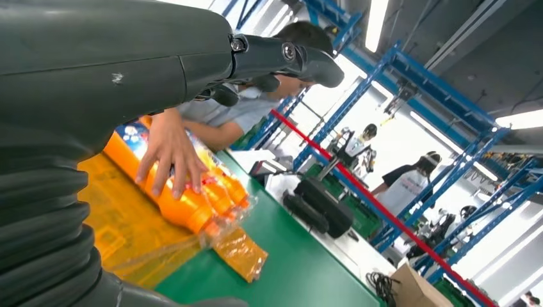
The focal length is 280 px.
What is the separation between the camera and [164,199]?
0.470 m

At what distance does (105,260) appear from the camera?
343 millimetres
